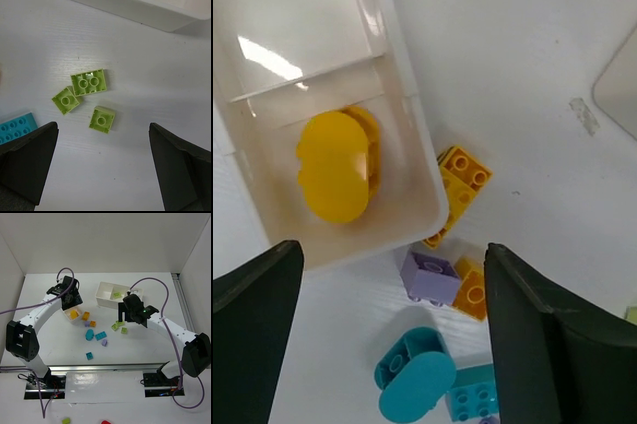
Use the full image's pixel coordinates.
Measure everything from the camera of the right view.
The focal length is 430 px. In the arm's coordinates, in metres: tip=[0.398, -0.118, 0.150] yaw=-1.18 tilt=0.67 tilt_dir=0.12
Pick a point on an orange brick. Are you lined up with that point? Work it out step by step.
Orange brick: at (335, 168)
Spot straight below the gripper: (357, 192)
Offset right in the image: about -0.013 m
Offset up in the image: about 0.014 m
Image right, in the arm's axes = (cos(yaw), sin(yaw)) = (cos(-1.18), sin(-1.18)) = (0.381, -0.925)
Image up, in the arm's axes = (-sin(yaw), cos(yaw)) = (0.925, 0.381)
Move = offset right * image right + offset up * image up = -0.013 * (0.381, -0.925) + 0.014 * (0.925, 0.381) = (0.008, 0.017) m
Goal = tip + move = (0.398, -0.118) + (0.008, 0.017) = (0.406, -0.101) m
Length of the move = sqrt(0.008^2 + 0.017^2) = 0.019 m
Lined up (within 0.02 m)? 0.019 < 0.02, so yes
